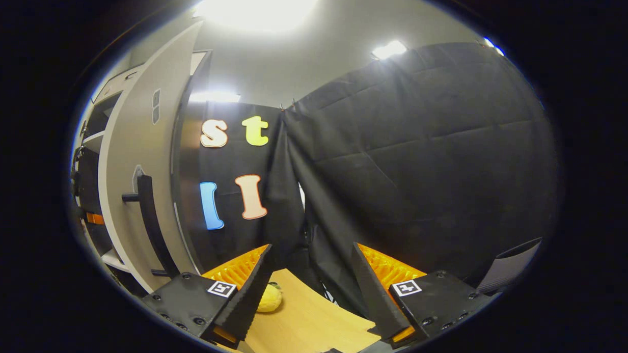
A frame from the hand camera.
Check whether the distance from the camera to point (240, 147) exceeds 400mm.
Yes.
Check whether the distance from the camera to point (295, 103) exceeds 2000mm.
No.
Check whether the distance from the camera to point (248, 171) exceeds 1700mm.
No.
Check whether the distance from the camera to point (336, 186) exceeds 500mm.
Yes.
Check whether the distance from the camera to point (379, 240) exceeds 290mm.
Yes.
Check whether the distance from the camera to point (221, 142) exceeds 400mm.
Yes.
